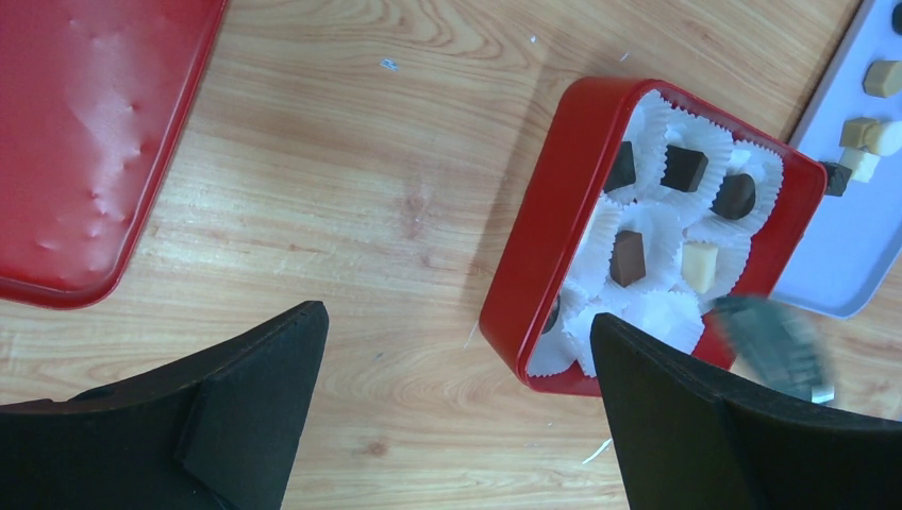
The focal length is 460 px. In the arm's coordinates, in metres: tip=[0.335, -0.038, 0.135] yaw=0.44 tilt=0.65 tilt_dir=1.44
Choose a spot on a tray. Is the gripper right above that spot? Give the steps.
Tray: at (101, 57)
Where the gripper would land: (376, 223)
Error right in the picture ≈ -0.112 m
Error up in the picture ≈ 0.081 m
Picture right, in the arm's axes = (cos(yaw), sin(yaw)) = (cos(0.44), sin(0.44)) = (0.905, 0.426)
Picture up, in the arm's axes = (-sin(yaw), cos(yaw)) = (-0.426, 0.905)
Move = error right * picture right + error up * picture up = -0.112 * (0.905, 0.426) + 0.081 * (-0.426, 0.905) = (-0.136, 0.026) m
Goal = tip + move = (0.335, -0.038) + (-0.136, 0.026) = (0.199, -0.012) m
Distance to move = sqrt((-0.136)^2 + 0.026^2) = 0.138 m
Lined up (within 0.02 m)? 0.138 >= 0.02, so no
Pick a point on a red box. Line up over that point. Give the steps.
Red box: at (599, 100)
Where the gripper would land: (376, 223)
Error right in the picture ≈ 0.113 m
Error up in the picture ≈ 0.067 m
Picture right, in the arm's axes = (cos(yaw), sin(yaw)) = (cos(0.44), sin(0.44)) = (0.905, 0.426)
Picture up, in the arm's axes = (-sin(yaw), cos(yaw)) = (-0.426, 0.905)
Move = error right * picture right + error up * picture up = 0.113 * (0.905, 0.426) + 0.067 * (-0.426, 0.905) = (0.074, 0.109) m
Goal = tip + move = (0.335, -0.038) + (0.074, 0.109) = (0.409, 0.071) m
Distance to move = sqrt(0.074^2 + 0.109^2) = 0.132 m
Lined up before the move (within 0.02 m)? 0.132 >= 0.02, so no
